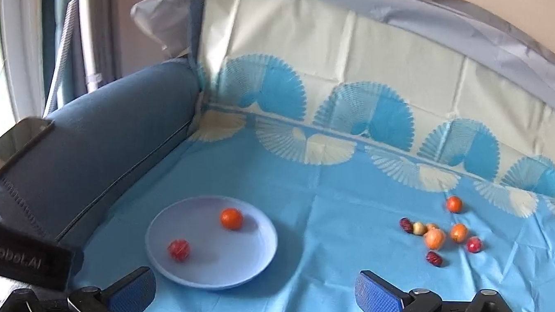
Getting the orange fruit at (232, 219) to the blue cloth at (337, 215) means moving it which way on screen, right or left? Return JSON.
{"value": "right"}
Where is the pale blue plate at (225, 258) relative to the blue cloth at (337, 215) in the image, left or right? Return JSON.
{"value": "left"}
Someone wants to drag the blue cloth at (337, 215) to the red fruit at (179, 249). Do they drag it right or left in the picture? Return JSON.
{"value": "left"}
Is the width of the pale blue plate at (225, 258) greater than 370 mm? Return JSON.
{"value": false}
